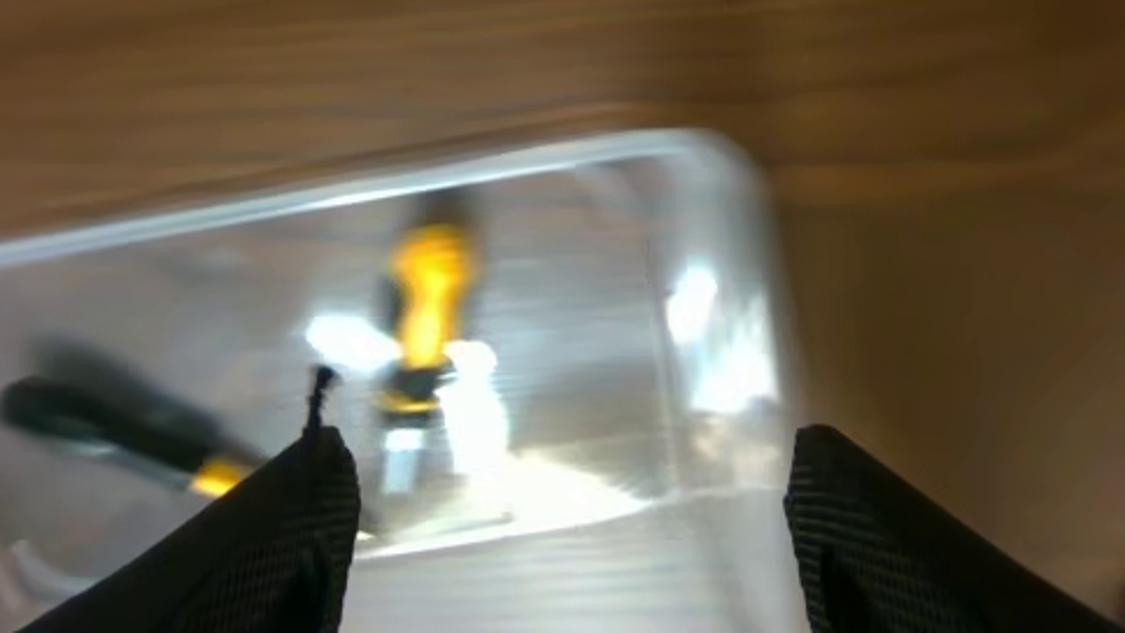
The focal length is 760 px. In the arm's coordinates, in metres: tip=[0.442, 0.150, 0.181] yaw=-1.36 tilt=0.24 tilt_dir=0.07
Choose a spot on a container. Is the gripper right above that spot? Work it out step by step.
Container: at (630, 408)
Spot straight below the gripper: (552, 208)
Offset right in the image ≈ 0.031 m
Offset up in the image ≈ -0.082 m
Image right, in the arm's axes = (cos(yaw), sin(yaw)) = (cos(-1.36), sin(-1.36)) = (0.209, -0.978)
Image up, in the arm's axes = (-sin(yaw), cos(yaw)) = (0.978, 0.209)
Move = offset right · image right + offset up · image up = 0.031 · (0.209, -0.978) + (-0.082) · (0.978, 0.209) = (-0.074, -0.047) m
Target = tip + move = (0.442, 0.150) + (-0.074, -0.047) = (0.368, 0.103) m
Distance to move = √((-0.074)² + (-0.047)²) = 0.088 m
Lined up (within 0.02 m)? 0.088 ≥ 0.02, so no
